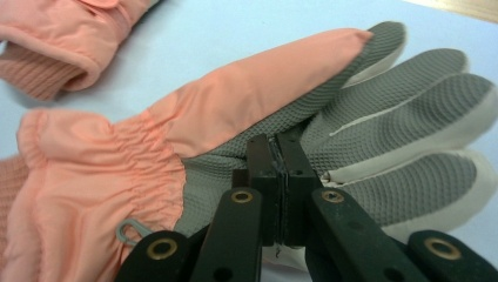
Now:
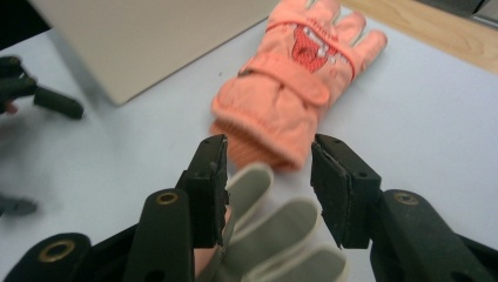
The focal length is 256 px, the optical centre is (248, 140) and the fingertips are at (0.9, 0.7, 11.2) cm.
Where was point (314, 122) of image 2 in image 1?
[106, 28]
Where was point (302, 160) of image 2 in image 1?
[89, 62]
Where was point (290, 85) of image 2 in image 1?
out of view
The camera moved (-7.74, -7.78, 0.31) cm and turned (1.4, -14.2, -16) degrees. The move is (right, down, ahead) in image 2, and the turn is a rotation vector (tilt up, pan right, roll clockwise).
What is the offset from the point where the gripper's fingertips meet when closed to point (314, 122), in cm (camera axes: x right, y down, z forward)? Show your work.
Match in image 1: (106, 28)
Lens distortion: small
Without the rotation = (106, 28) rotated by (-1.4, 14.2, 16) degrees = (211, 21)
Parallax in x = 211 − 314 = -103 px
Pixels from centre = 211 − 248 = -37 px
Depth = (focal length × move right − pixels from centre × move ahead) / parallax = (256 × (-7.74) − (-37) × 0.31) / (-103) = (-1981.44 − (-11.47)) / (-103) = -1969.97 / (-103) = 19.1 cm
Right of the camera = (x − centre x) × depth / focal length = (314 − 248) × 19.1 / 256 = 4.9 cm
Down from the camera = (y − centre y) × depth / focal length = (122 − 140) × 19.1 / 256 = -1.3 cm
Offset = (right, down, depth) − fingertips = (4.9, -1.3, 19.1) − (0.9, 0.7, 11.2) = (4.0, -2.0, 7.9) cm
Between the fingers? no
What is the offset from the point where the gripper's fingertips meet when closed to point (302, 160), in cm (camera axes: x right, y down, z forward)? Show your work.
Match in image 1: (89, 62)
Lens distortion: small
Without the rotation = (89, 62) rotated by (-1.4, 14.2, 16) degrees = (190, 48)
Parallax in x = 190 − 302 = -112 px
Pixels from centre = 190 − 248 = -58 px
Depth = (focal length × move right − pixels from centre × move ahead) / parallax = (256 × (-7.74) − (-58) × 0.31) / (-112) = (-1981.44 − (-17.98)) / (-112) = -1963.46 / (-112) = 17.5 cm
Right of the camera = (x − centre x) × depth / focal length = (302 − 248) × 17.5 / 256 = 3.7 cm
Down from the camera = (y − centre y) × depth / focal length = (160 − 140) × 17.5 / 256 = 1.4 cm
Offset = (right, down, depth) − fingertips = (3.7, 1.4, 17.5) − (0.9, 0.7, 11.2) = (2.8, 0.7, 6.3) cm
Between the fingers? no
